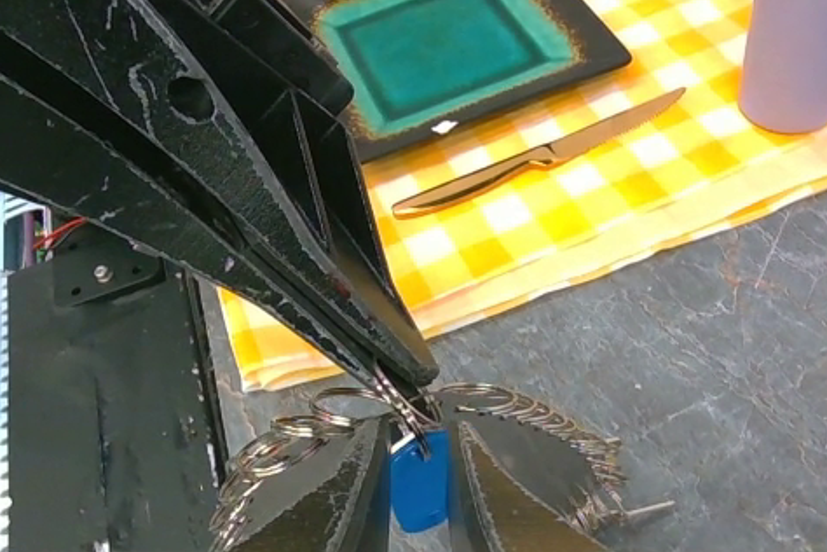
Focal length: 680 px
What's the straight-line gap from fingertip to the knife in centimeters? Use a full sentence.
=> The knife is located 34.1 cm from the end effector's fingertips.
